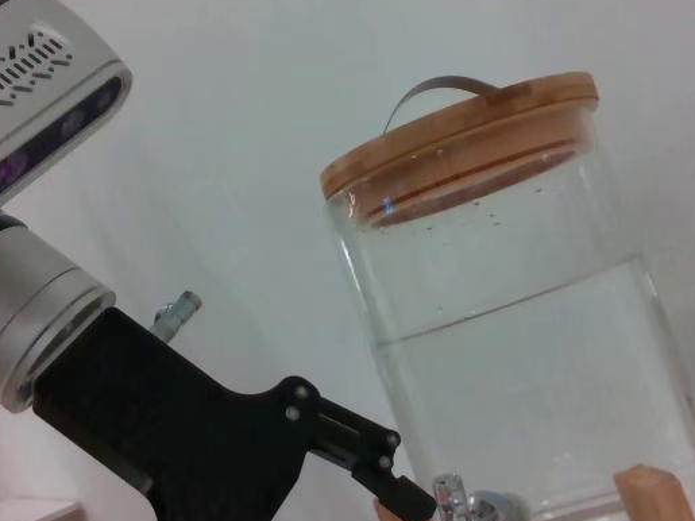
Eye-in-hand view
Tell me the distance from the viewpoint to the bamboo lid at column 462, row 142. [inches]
14
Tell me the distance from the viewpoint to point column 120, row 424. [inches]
13
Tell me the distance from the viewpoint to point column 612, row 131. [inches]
21
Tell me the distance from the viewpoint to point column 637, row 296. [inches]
15
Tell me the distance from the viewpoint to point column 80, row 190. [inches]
43
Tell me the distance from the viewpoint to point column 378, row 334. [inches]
16
